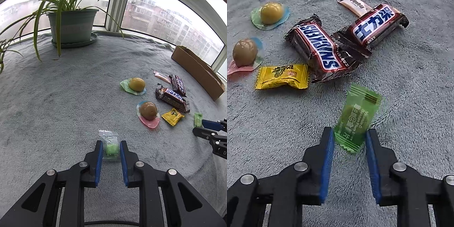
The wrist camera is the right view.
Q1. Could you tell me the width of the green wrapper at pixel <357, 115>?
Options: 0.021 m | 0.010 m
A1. 0.021 m

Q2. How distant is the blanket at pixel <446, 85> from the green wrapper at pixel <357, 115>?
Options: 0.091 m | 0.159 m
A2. 0.091 m

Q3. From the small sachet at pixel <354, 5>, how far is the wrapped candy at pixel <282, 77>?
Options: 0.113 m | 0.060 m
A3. 0.113 m

